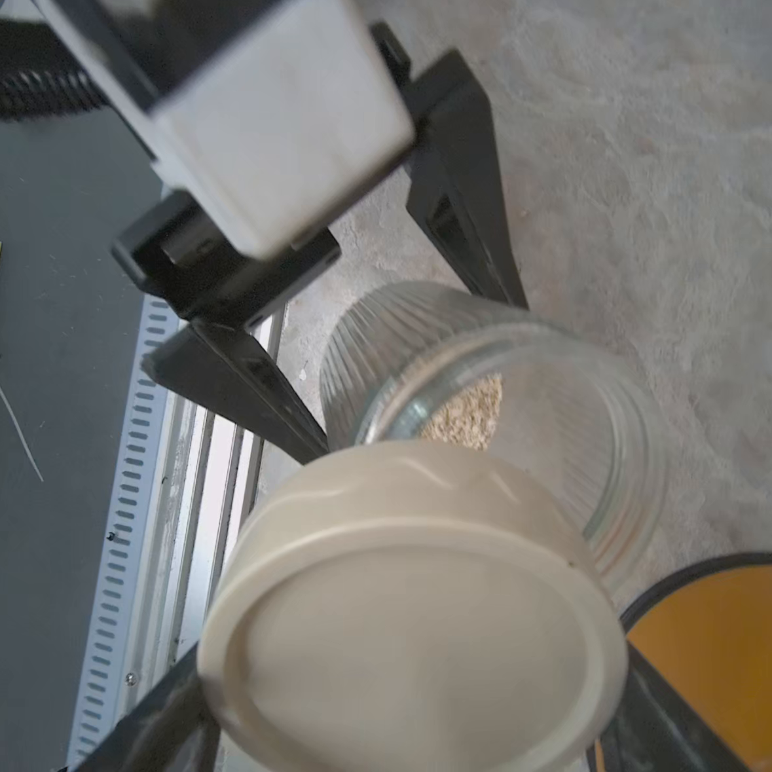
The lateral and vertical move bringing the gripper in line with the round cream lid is 0.0 centimetres left and 1.2 centimetres up.
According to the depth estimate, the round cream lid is 8.4 centimetres from the camera.
